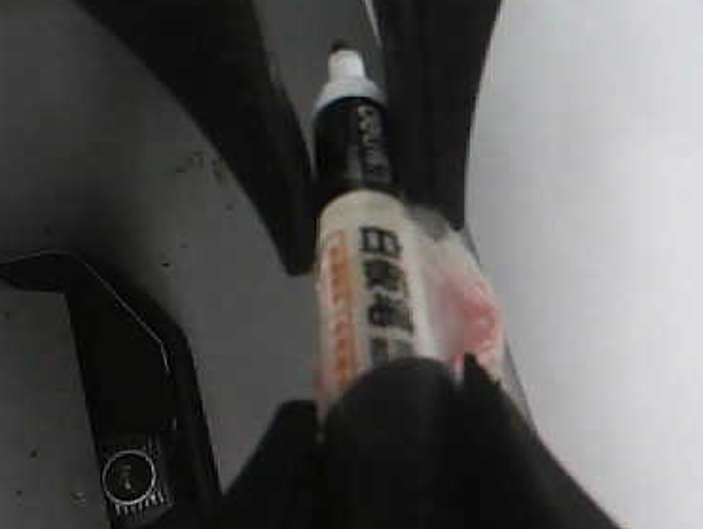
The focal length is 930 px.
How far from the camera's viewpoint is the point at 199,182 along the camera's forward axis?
1.147 meters

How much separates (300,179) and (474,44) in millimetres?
36

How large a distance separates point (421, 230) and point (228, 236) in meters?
0.993

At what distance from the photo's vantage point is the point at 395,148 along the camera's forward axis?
16.2 centimetres

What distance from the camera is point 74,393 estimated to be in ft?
2.888

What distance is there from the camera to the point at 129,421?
0.947 m

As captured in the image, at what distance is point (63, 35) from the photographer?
118.0 centimetres

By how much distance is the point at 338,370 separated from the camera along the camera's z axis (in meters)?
0.123

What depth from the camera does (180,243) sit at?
3.704ft

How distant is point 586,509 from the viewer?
8.4 centimetres

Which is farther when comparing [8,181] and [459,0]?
[8,181]

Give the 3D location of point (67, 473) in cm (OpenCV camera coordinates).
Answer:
(-24.3, 17.8, 82.5)

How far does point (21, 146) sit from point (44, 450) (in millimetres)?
477

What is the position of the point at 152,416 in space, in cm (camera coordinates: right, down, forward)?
(-20.1, 15.3, 96.5)

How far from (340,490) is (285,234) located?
7.7cm

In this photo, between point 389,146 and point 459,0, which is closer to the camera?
point 459,0

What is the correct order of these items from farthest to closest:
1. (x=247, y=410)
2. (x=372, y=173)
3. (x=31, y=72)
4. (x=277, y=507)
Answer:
(x=31, y=72)
(x=247, y=410)
(x=372, y=173)
(x=277, y=507)
